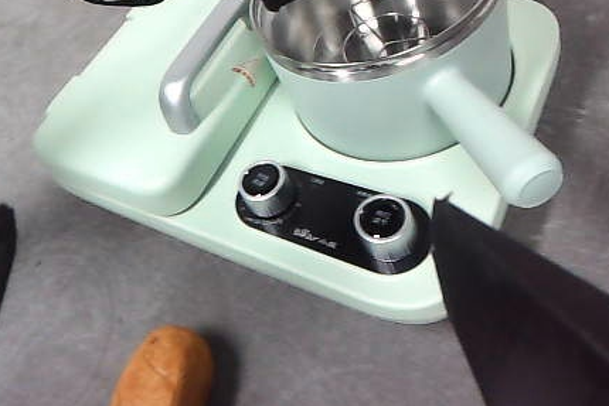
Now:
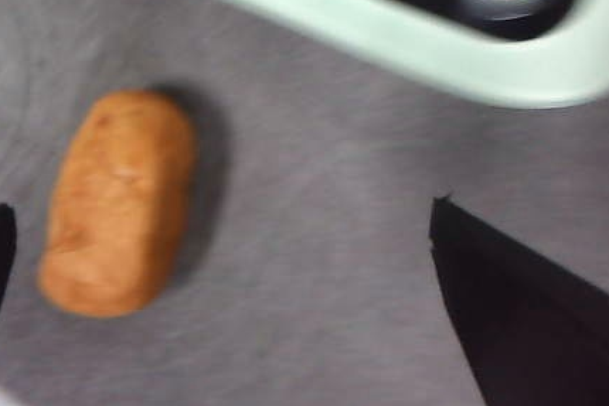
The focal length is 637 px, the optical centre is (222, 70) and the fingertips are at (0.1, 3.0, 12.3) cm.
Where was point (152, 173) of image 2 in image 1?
[179, 372]
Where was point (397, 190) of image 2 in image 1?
[345, 403]
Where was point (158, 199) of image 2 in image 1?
[181, 390]
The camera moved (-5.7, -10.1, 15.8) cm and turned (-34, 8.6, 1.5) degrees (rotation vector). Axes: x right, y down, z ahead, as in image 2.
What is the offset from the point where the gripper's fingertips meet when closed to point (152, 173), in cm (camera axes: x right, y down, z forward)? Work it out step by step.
In image 1: (179, 372)
Lens distortion: small
Corrected for the turn = (179, 372) rotated by (34, -8.6, -1.5) degrees = (89, -23)
Disparity in y = -23 - 173 = -196 px
Pixels from centre = -23 - 70 = -93 px
Depth = (focal length * move down - pixels from centre * move ahead) / disparity = (637 * (-10.1) - (-93) * 15.8) / (-196) = (-6433.7 - (-1469.4)) / (-196) = -4964.3 / (-196) = 25.3 cm
Right of the camera = (x - centre x) * depth / focal length = (152 - 222) * 25.3 / 637 = -2.8 cm
Down from the camera = (y - centre y) * depth / focal length = (173 - 70) * 25.3 / 637 = 4.1 cm
From the fingertips = (right, down, depth) - fingertips = (-2.8, 4.1, 25.3) - (0.1, 3.0, 12.3) = (-2.9, 1.1, 13.0) cm
Between the fingers? no
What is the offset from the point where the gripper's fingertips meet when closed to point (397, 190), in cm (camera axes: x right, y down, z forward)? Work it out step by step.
In image 1: (345, 403)
Lens distortion: small
Corrected for the turn = (345, 403) rotated by (34, -8.6, -1.5) degrees = (240, -6)
Disparity in y = -6 - 190 = -196 px
Pixels from centre = -6 - 70 = -76 px
Depth = (focal length * move down - pixels from centre * move ahead) / disparity = (637 * (-10.1) - (-76) * 15.8) / (-196) = (-6433.7 - (-1200.8)) / (-196) = -5232.9 / (-196) = 26.7 cm
Right of the camera = (x - centre x) * depth / focal length = (397 - 222) * 26.7 / 637 = 7.3 cm
Down from the camera = (y - centre y) * depth / focal length = (190 - 70) * 26.7 / 637 = 5.0 cm
From the fingertips = (right, down, depth) - fingertips = (7.3, 5.0, 26.7) - (0.1, 3.0, 12.3) = (7.2, 2.0, 14.4) cm
Between the fingers? no
